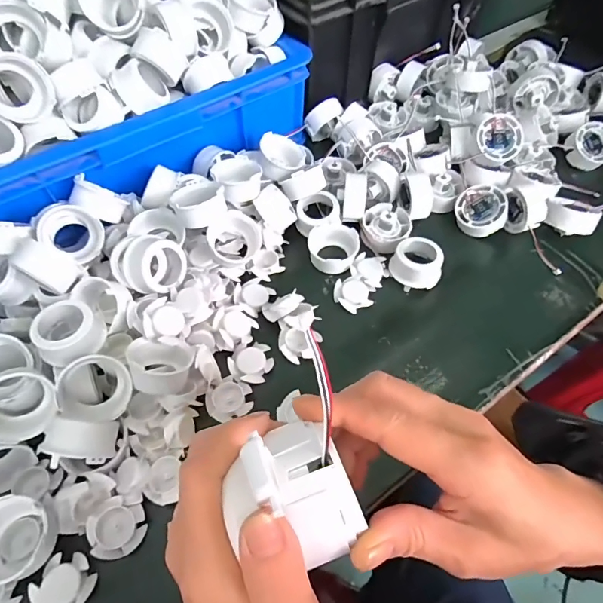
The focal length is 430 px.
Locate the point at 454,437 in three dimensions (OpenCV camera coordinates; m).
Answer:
(0.065, 0.058, 0.182)

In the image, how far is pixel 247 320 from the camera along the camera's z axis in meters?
0.404

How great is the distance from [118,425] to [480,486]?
0.917ft

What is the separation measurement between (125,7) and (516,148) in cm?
45.0

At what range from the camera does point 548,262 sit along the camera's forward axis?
1.504 feet

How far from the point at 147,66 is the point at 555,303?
0.478 m

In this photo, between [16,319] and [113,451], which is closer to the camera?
[113,451]

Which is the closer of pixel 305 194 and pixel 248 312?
pixel 248 312

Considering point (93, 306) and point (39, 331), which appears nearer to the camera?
point (39, 331)

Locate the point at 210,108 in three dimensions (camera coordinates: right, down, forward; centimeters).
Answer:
(-9.6, -20.4, 45.1)

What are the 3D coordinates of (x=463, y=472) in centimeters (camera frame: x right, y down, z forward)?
(6.6, 6.9, 17.3)

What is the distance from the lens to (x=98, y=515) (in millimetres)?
317

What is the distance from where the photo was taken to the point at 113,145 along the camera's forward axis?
41.3cm

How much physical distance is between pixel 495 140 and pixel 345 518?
46.9 cm

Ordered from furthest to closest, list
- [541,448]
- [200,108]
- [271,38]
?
[271,38] > [200,108] > [541,448]

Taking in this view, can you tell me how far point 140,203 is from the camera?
45.1 cm

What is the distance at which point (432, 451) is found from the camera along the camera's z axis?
0.178 m

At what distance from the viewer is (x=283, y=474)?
0.173 m

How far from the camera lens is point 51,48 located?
0.406 metres

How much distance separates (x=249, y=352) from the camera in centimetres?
40.1

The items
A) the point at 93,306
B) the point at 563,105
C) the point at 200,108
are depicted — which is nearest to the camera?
the point at 93,306

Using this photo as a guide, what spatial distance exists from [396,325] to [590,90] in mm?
472

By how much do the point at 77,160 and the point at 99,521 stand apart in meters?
0.318
